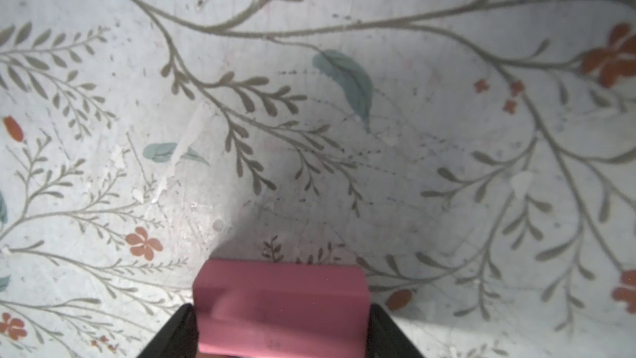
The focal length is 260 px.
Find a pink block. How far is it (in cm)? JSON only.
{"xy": [272, 310], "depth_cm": 8.6}
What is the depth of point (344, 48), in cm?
8.0
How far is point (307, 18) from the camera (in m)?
0.08
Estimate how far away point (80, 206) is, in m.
0.10
